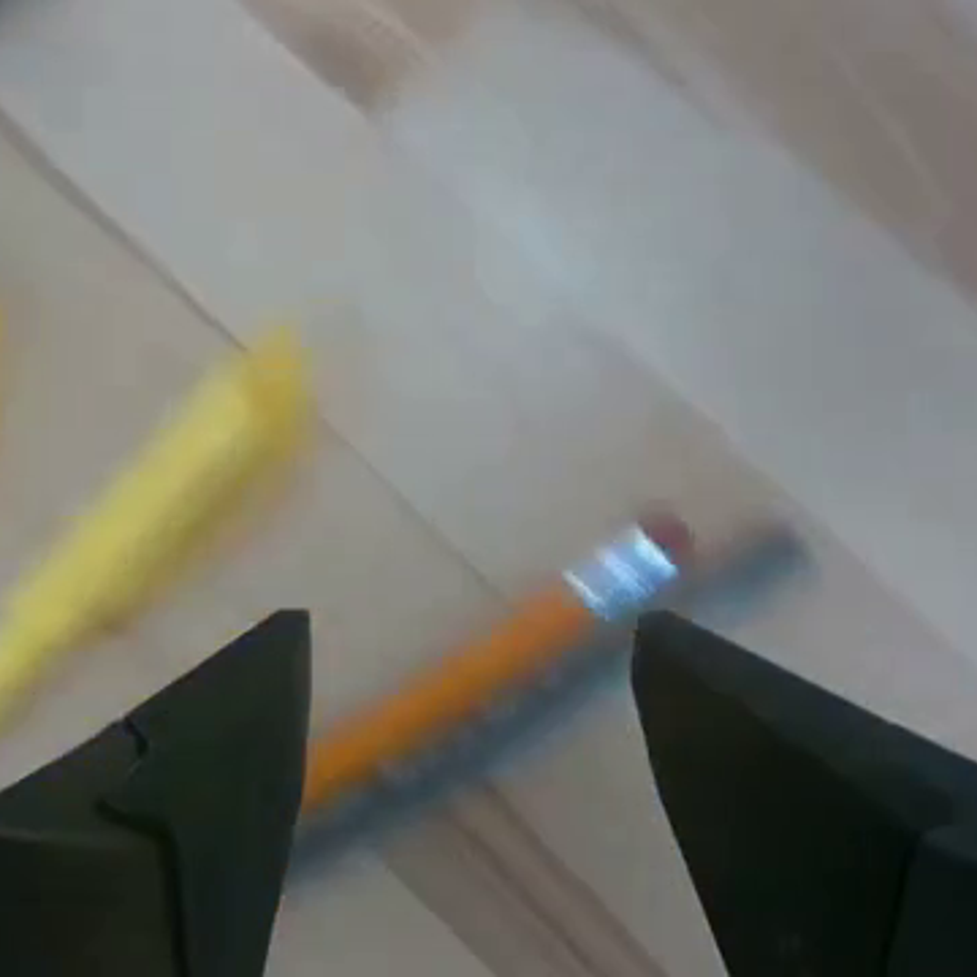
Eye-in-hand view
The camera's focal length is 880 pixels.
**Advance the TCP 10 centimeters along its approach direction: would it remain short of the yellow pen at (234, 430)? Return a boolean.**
false

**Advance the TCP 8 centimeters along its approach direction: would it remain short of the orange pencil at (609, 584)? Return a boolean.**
false

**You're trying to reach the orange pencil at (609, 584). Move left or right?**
right

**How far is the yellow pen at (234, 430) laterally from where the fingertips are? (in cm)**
left: 3.6 centimeters

